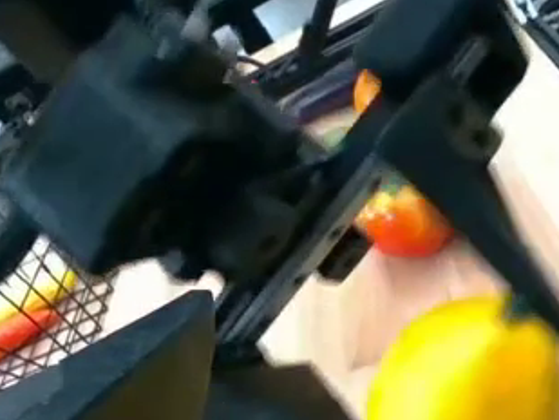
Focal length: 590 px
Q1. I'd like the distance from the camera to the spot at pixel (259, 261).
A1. Roughly 17.4 centimeters.

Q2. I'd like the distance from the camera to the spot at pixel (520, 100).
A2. Roughly 48.1 centimeters.

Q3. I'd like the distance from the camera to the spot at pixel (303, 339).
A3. Roughly 42.9 centimeters.

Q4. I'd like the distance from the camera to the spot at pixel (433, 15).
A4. Roughly 14.9 centimeters.

